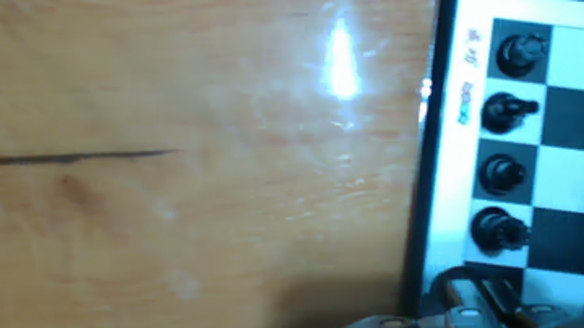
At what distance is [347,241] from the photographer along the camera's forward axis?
279mm

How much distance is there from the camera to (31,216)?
0.284 metres

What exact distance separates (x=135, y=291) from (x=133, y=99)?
0.235ft

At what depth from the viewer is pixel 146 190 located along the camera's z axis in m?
0.283

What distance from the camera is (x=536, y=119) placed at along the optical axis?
0.263 metres

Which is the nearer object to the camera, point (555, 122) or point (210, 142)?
point (555, 122)

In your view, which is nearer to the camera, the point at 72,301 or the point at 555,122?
the point at 555,122

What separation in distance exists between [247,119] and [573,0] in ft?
0.428

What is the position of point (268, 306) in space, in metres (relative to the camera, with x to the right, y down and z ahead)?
(-0.009, 0.053, 0.280)

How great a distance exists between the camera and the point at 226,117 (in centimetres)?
28.2

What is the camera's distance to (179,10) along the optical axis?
28.4 cm

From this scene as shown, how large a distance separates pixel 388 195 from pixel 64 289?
0.125 metres

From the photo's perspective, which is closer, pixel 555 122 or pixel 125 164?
pixel 555 122

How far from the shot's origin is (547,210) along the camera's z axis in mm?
262

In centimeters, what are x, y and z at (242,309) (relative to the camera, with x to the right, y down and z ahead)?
(-1.8, 5.4, 28.0)

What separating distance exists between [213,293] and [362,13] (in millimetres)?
120

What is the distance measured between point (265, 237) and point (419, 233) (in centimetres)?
5.8

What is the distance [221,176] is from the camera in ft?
0.925

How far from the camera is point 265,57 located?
0.282 m

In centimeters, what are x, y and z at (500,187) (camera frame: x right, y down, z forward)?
(7.4, 0.9, 25.8)

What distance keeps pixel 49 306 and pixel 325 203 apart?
108 mm
